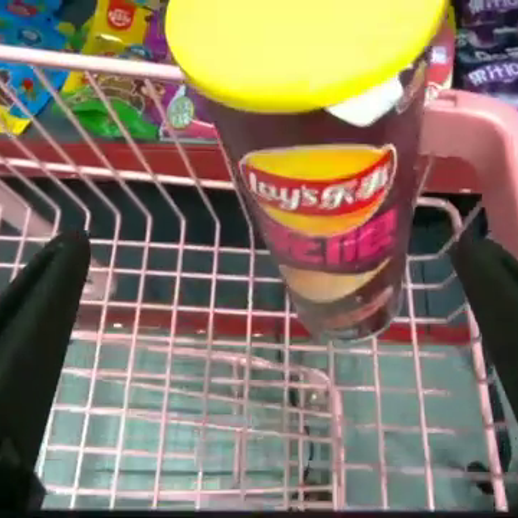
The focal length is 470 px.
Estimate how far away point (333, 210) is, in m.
0.14
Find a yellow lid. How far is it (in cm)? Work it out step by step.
Pixel: (305, 52)
Endpoints: (174, 56), (417, 56)
Span in the image = 417 - 174 = 243 px
Real span ≈ 5.4 cm
Distance = focal length * real span / span in the image = 470 * 5.4 / 243 = 10.4 cm
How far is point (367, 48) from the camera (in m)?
0.10
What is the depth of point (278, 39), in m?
0.10
